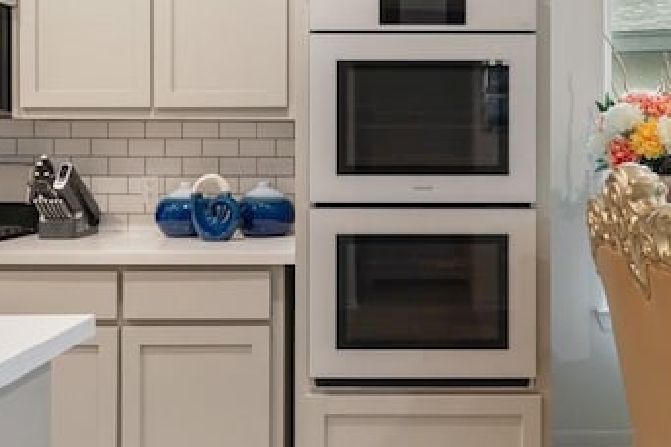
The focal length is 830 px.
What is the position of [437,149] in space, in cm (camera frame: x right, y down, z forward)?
(32, -23, 255)

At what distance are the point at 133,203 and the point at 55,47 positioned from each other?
667mm

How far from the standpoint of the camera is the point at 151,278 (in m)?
2.70

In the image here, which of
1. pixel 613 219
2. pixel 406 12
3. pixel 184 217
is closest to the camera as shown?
pixel 613 219

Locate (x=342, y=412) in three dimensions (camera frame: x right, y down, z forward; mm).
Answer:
(27, 582, 2649)

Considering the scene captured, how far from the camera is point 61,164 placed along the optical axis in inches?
128

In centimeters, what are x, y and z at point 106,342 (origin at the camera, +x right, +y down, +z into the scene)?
(-71, 36, 273)

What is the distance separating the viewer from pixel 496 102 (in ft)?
8.24

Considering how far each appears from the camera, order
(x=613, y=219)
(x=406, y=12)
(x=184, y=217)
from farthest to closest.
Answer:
(x=184, y=217), (x=406, y=12), (x=613, y=219)

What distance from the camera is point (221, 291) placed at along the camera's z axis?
2.69 meters

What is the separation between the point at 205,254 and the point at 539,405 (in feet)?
3.73

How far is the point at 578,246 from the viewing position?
3.18 m

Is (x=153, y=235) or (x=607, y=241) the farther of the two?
(x=153, y=235)

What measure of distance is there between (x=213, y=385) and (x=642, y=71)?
6.50 feet

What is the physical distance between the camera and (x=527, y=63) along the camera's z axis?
8.14ft

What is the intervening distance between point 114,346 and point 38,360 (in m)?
1.44

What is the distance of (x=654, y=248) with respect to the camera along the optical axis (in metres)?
1.25

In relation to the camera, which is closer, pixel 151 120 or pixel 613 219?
pixel 613 219

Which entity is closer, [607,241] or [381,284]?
[607,241]

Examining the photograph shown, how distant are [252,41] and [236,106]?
230 millimetres

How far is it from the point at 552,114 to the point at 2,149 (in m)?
2.12

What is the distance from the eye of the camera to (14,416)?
1402 millimetres

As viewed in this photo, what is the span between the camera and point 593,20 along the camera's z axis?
10.2 ft
